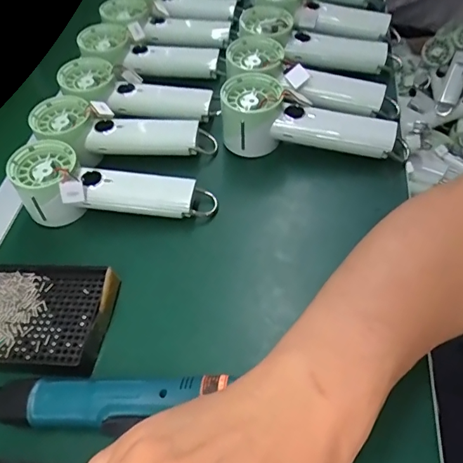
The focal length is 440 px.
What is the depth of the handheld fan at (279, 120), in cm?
44.6
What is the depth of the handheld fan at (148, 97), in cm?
50.5
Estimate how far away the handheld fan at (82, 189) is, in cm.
42.5
